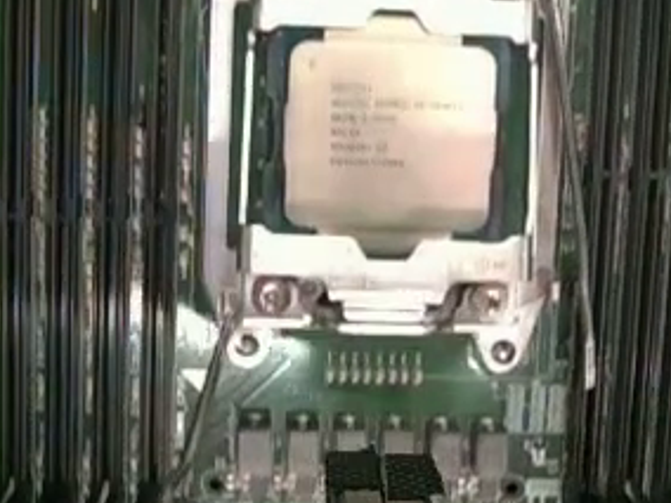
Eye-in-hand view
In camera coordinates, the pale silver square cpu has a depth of 19.6cm.
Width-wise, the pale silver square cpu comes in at 4.5cm.
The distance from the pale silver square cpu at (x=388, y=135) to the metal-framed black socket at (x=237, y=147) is 3.2cm.
